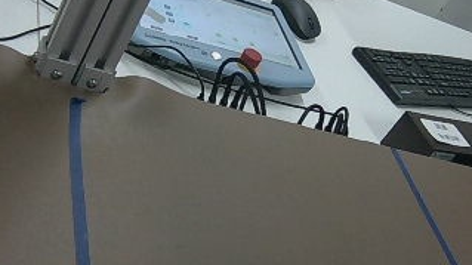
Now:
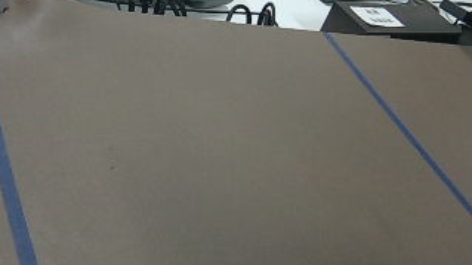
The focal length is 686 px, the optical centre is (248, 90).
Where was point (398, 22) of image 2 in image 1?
[465, 142]
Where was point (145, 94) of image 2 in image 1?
[217, 192]
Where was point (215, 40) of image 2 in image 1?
[289, 145]
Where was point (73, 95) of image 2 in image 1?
[152, 185]
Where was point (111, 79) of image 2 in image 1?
[189, 172]
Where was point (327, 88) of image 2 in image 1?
[387, 209]
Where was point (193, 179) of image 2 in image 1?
out of view
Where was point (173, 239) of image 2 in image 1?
out of view
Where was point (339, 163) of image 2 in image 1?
out of view
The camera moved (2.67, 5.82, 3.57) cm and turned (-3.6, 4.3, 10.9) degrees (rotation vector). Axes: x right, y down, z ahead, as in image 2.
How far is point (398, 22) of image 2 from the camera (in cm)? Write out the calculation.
Same point in image 1: (465, 142)
Lens distortion: small
Corrected for the turn = (465, 142) rotated by (3.6, -4.3, -10.9) degrees = (411, 62)
Shift in y = 62 − 22 = 40 px
Pixels from centre = 62 − 90 = -28 px
Depth = (focal length × move down − pixels from centre × move ahead) / shift = (686 × 5.82 − (-28) × 3.57) / 40 = (3992.52 − (-99.96)) / 40 = 4092.48 / 40 = 102.3 cm
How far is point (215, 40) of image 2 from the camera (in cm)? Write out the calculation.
Same point in image 1: (289, 145)
Lens distortion: small
Corrected for the turn = (289, 145) rotated by (3.6, -4.3, -10.9) degrees = (243, 98)
Shift in y = 98 − 40 = 58 px
Pixels from centre = 98 − 90 = 8 px
Depth = (focal length × move down − pixels from centre × move ahead) / shift = (686 × 5.82 − 8 × 3.57) / 58 = (3992.52 − 28.56) / 58 = 3963.96 / 58 = 68.3 cm
